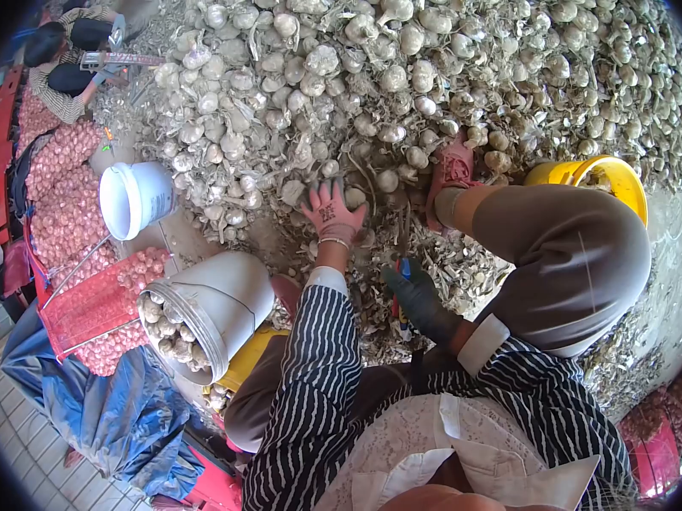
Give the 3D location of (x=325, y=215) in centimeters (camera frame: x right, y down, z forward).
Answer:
(-3.1, -8.3, 53.9)

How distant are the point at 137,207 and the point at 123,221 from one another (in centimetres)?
7.9

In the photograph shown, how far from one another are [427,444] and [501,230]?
0.289 metres

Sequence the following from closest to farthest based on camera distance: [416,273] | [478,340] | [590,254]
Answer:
[590,254] < [478,340] < [416,273]

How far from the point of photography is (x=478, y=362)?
0.309 metres

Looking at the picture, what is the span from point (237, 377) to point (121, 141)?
120.6cm

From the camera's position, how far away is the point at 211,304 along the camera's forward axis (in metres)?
0.564

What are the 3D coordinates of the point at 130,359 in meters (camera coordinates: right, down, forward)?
(-1.506, 0.739, 1.292)

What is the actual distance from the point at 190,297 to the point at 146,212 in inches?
15.79

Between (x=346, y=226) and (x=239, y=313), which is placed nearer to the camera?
(x=346, y=226)

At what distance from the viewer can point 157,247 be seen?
942 mm

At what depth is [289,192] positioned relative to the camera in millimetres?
595

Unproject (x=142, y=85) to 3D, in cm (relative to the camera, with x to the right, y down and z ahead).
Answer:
(-88.4, -73.8, 70.3)

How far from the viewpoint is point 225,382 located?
23.91 inches

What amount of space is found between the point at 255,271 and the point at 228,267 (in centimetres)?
10.9

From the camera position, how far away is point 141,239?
100.2 centimetres

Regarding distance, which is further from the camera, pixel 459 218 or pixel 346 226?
pixel 346 226

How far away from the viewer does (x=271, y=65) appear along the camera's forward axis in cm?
38.5

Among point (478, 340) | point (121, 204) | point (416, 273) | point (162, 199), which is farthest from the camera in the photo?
point (162, 199)

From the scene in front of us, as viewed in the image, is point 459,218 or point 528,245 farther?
point 459,218

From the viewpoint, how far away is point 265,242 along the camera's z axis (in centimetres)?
78.6

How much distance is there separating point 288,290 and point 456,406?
60.3 centimetres

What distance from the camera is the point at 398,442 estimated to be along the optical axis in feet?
0.697
